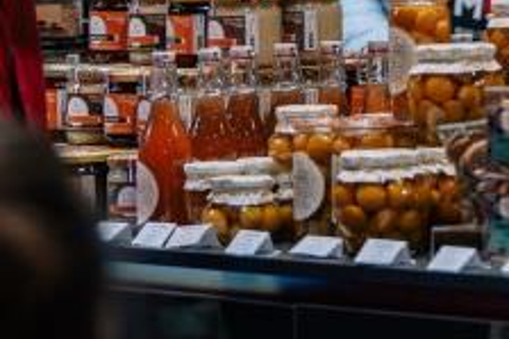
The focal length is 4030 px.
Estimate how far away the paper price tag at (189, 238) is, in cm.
536.6
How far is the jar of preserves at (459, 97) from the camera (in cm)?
548.4
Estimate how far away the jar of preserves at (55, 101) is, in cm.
622.3
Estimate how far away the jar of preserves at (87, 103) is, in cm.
607.3
